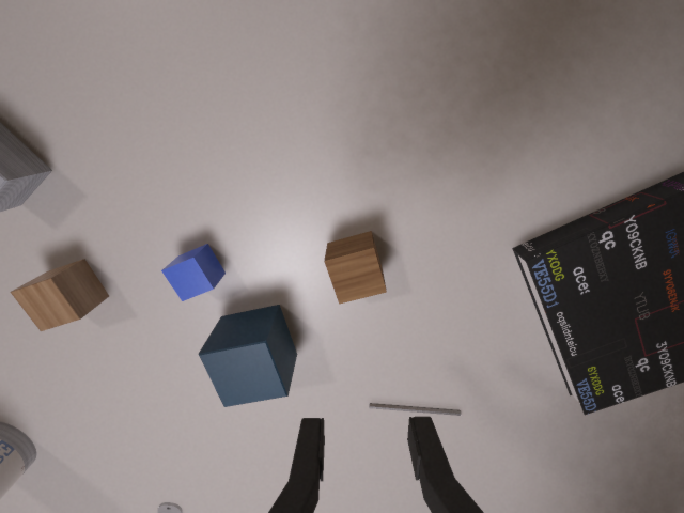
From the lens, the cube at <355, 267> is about 244 mm away.
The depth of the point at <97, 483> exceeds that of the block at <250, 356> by 134 mm.
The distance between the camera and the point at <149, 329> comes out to 309 mm.
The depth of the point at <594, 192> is 254 mm.
